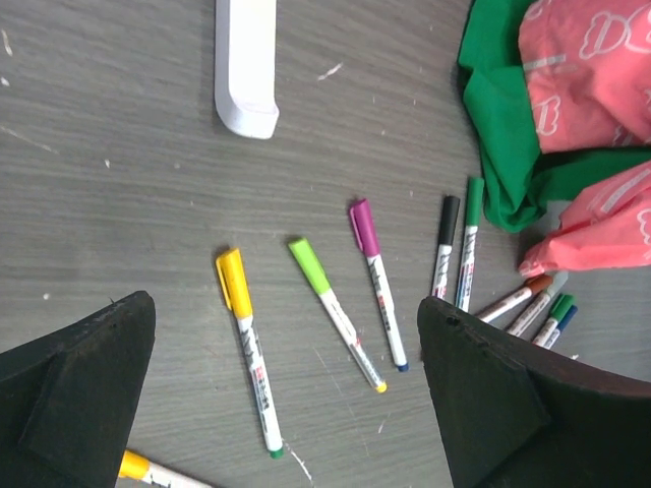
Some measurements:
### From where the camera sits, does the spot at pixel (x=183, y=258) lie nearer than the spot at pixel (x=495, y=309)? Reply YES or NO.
YES

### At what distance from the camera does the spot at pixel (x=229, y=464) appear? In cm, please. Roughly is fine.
~27 cm

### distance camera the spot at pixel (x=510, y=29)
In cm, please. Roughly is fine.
~41 cm

